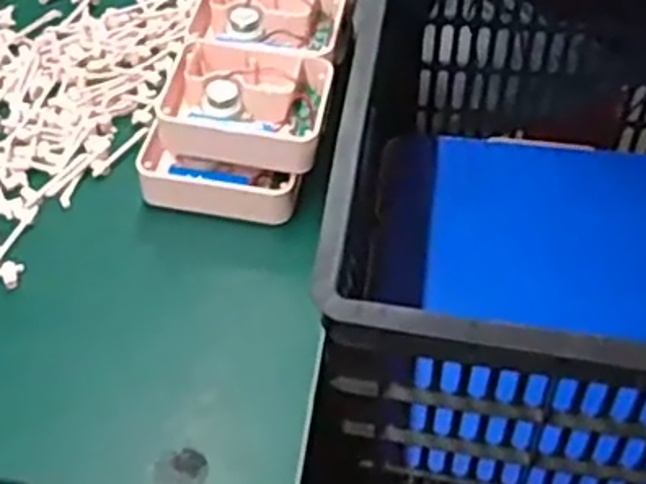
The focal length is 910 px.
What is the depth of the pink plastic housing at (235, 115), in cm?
73.9
